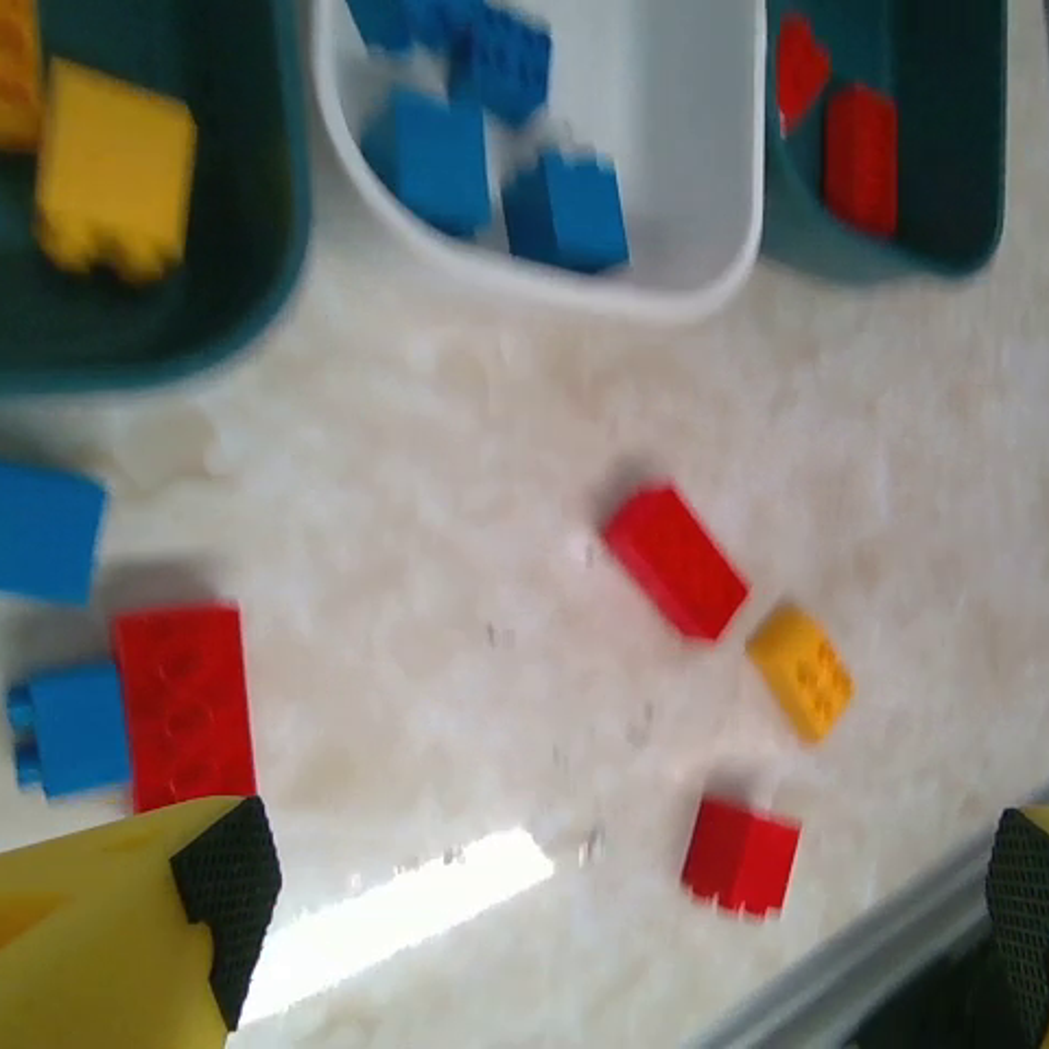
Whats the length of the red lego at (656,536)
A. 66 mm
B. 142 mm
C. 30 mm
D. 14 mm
A
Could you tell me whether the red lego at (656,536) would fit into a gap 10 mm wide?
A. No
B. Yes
A
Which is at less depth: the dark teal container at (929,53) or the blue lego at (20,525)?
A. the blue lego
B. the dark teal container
A
